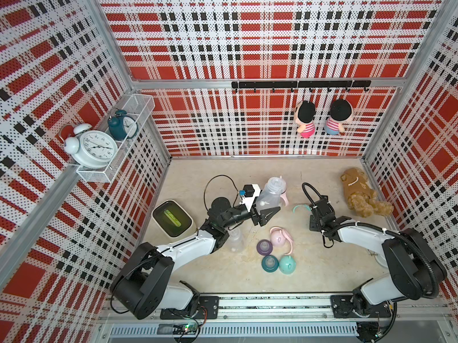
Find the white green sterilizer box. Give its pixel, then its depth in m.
(173, 221), 0.916 m
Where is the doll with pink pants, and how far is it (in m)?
(304, 114), 0.960 m
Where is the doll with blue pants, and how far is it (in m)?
(341, 111), 0.939 m
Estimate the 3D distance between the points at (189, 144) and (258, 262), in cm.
77.1
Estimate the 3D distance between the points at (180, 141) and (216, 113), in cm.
29.7
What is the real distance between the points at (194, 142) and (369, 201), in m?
0.963
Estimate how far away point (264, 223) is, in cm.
70.4
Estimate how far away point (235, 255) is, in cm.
87.5
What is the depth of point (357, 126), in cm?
113.0
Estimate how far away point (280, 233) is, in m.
0.884
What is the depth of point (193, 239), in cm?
56.7
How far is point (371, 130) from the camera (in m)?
1.136
